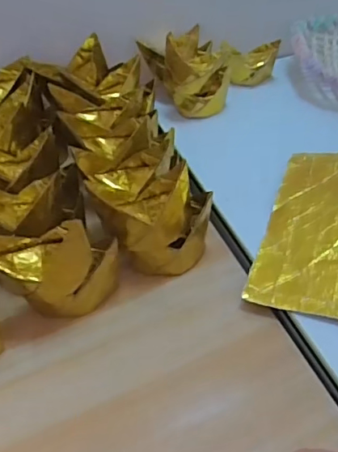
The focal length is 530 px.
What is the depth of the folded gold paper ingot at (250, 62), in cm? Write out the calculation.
Edge pixels: (218, 51), (278, 51)
Actual size ≈ 5.3 cm
Size in pixels = 278 - 218 = 60 px
Distance = focal length × actual size / size in pixels = 530 × 5.3 / 60 = 46.8 cm
